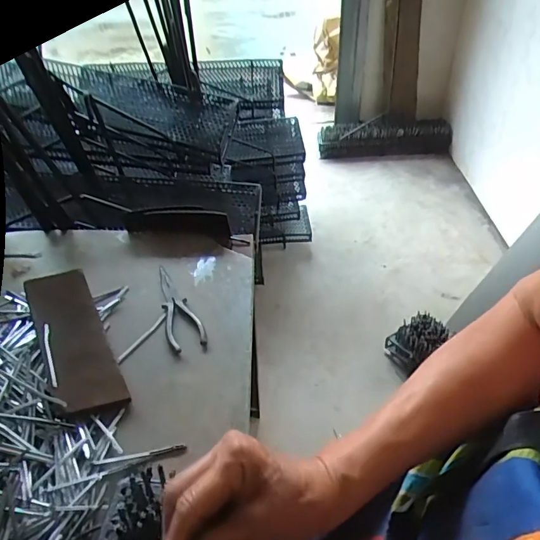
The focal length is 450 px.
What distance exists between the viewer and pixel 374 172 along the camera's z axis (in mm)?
1995

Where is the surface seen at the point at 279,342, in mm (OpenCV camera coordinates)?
(27, 196, 1229)

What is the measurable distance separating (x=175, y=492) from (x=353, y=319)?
3.538ft

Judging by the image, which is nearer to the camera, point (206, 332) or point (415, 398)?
point (415, 398)

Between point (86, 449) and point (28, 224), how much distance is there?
0.568 meters

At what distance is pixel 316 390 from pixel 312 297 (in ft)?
1.100

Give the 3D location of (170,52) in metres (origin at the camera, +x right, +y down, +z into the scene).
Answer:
(-0.243, -0.529, 1.108)

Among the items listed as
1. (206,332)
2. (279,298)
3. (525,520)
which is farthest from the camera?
(279,298)

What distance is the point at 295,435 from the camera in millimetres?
1028

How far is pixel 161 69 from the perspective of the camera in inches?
53.03

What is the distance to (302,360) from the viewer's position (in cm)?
120.0

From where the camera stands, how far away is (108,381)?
0.569 m

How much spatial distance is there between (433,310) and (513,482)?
1155mm

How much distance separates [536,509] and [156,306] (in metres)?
0.536

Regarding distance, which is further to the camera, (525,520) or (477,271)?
(477,271)

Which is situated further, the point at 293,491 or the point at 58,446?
the point at 58,446

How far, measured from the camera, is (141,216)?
2.640ft

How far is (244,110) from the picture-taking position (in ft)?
4.471

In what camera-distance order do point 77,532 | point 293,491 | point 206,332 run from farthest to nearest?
point 206,332 > point 77,532 > point 293,491

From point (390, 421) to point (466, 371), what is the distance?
0.219 feet

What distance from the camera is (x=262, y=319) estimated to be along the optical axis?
128.2 cm

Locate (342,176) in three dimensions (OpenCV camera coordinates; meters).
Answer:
(0.307, -0.396, 1.926)

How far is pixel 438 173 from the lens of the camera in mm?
1903
